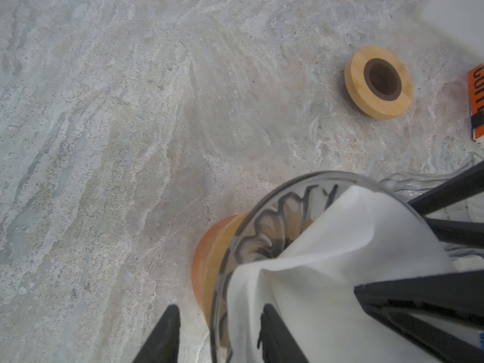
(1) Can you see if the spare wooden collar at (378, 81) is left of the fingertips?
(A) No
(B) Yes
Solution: (A) No
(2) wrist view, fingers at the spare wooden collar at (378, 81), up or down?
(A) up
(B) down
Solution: (A) up
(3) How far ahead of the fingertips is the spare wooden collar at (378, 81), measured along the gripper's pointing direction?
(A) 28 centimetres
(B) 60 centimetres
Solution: (A) 28 centimetres
